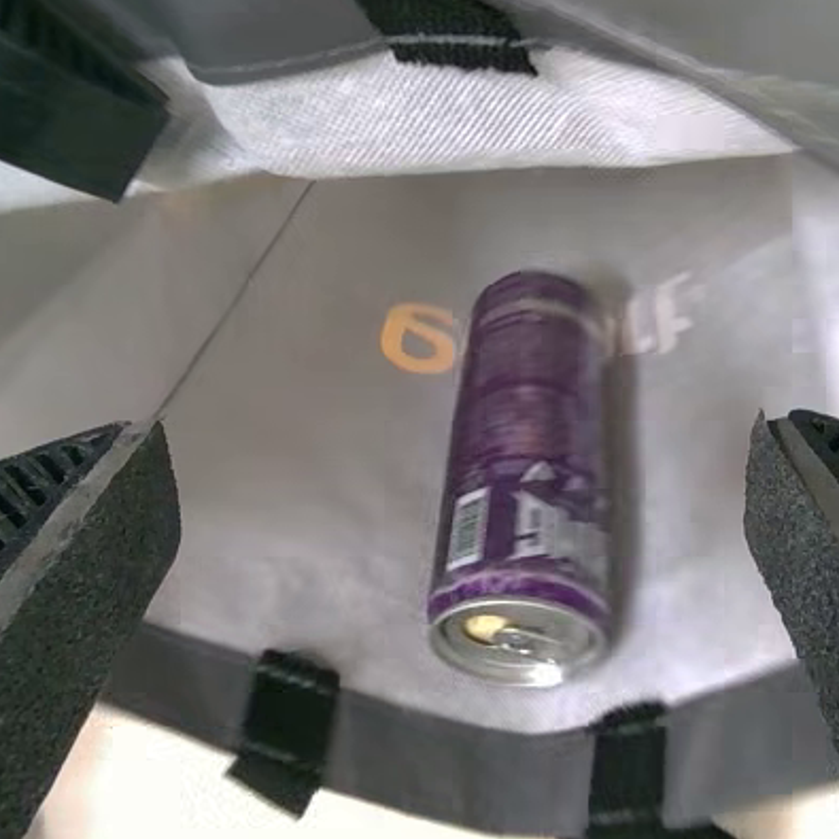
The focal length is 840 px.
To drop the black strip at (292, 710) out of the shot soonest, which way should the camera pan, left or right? Right
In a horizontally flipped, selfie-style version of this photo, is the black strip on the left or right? Right
